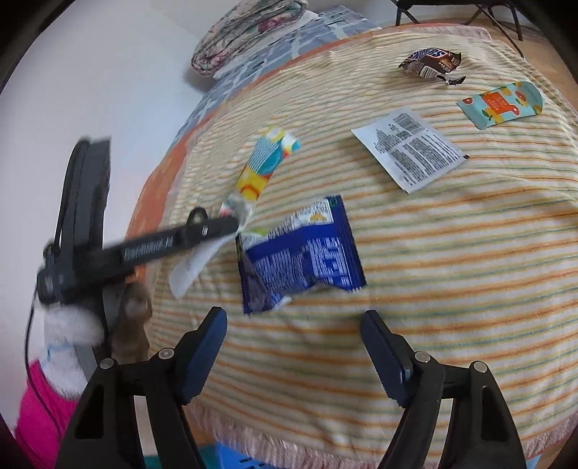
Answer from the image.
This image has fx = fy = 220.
Depth reading at the spot at (396, 343)?
(A) 4 cm
(B) 8 cm
(C) 14 cm
(D) 24 cm

B

I want to know how far the blue snack bag at (303, 256) is from the white printed sachet at (408, 148).
(A) 11 cm
(B) 17 cm

A

How far from the camera would you say the white printed sachet at (408, 148) is?
(A) 13 cm
(B) 7 cm
(C) 4 cm

A

The spot at (168, 99) and the spot at (454, 261): which is further from the camera?
(A) the spot at (168, 99)
(B) the spot at (454, 261)

A

Checking: how far is the spot at (433, 269) from my camera right now?
(A) 10 cm
(B) 2 cm
(C) 21 cm
(D) 5 cm

A

What's the camera's distance to the blue snack bag at (303, 256)?
(A) 7 cm
(B) 12 cm
(C) 42 cm
(D) 23 cm

B

The spot at (434, 186) or the spot at (204, 389): which one is farther away from the camera?
(A) the spot at (204, 389)
(B) the spot at (434, 186)

A

